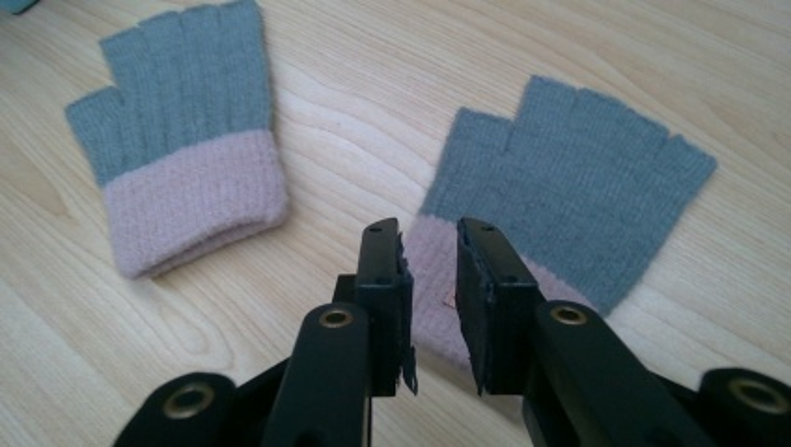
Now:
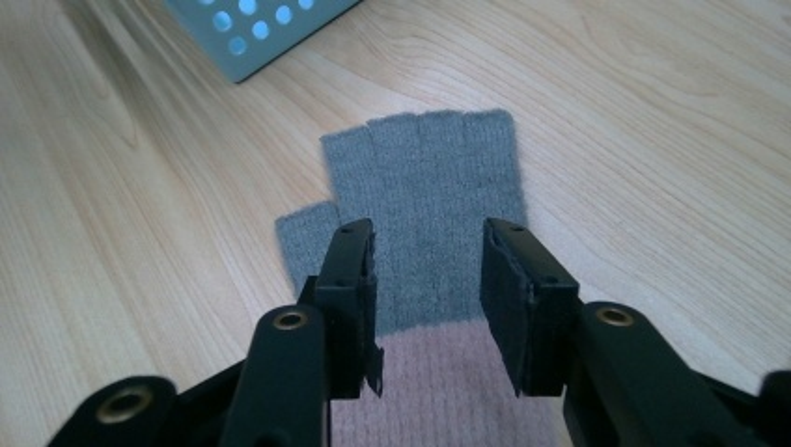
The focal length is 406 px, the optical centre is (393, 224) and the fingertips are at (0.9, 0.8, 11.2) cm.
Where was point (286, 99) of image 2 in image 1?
[67, 21]
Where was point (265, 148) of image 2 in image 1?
[53, 62]
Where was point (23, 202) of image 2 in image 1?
out of view
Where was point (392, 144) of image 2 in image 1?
[160, 36]
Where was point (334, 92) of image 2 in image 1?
[113, 9]
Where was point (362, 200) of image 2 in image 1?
[138, 78]
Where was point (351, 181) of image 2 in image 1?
[128, 69]
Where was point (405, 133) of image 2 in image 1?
[170, 26]
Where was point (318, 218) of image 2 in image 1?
[101, 99]
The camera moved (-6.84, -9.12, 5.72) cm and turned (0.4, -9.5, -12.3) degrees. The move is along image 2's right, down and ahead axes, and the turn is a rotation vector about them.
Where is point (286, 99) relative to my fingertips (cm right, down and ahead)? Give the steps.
Same point in image 1: (67, 21)
Lens distortion: small
With the camera's turn undone = (67, 21) rotated by (-0.4, 9.5, 12.3) degrees = (209, -7)
Parallax in y = -7 − 99 = -106 px
Pixels from centre = -7 − 224 = -231 px
Depth = (focal length × move down − pixels from centre × move ahead) / parallax = (406 × (-9.12) − (-231) × 5.72) / (-106) = (-3702.72 − (-1321.32)) / (-106) = -2381.4 / (-106) = 22.5 cm
Right of the camera = (x − centre x) × depth / focal length = (286 − 393) × 22.5 / 406 = -5.9 cm
Down from the camera = (y − centre y) × depth / focal length = (99 − 224) × 22.5 / 406 = -6.9 cm
From the fingertips = (right, down, depth) − fingertips = (-5.9, -6.9, 22.5) − (0.9, 0.8, 11.2) = (-6.8, -7.7, 11.3) cm
Between the fingers? no
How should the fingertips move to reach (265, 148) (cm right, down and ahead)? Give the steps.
Same point in image 1: (53, 62)
Lens distortion: small
With the camera's turn undone = (53, 62) rotated by (-0.4, 9.5, 12.3) degrees = (190, 27)
Parallax in y = 27 − 148 = -121 px
Pixels from centre = 27 − 224 = -197 px
Depth = (focal length × move down − pixels from centre × move ahead) / parallax = (406 × (-9.12) − (-197) × 5.72) / (-121) = (-3702.72 − (-1126.84)) / (-121) = -2575.88 / (-121) = 21.3 cm
Right of the camera = (x − centre x) × depth / focal length = (265 − 393) × 21.3 / 406 = -6.7 cm
Down from the camera = (y − centre y) × depth / focal length = (148 − 224) × 21.3 / 406 = -4.0 cm
From the fingertips = (right, down, depth) − fingertips = (-6.7, -4.0, 21.3) − (0.9, 0.8, 11.2) = (-7.6, -4.8, 10.1) cm
Between the fingers? no
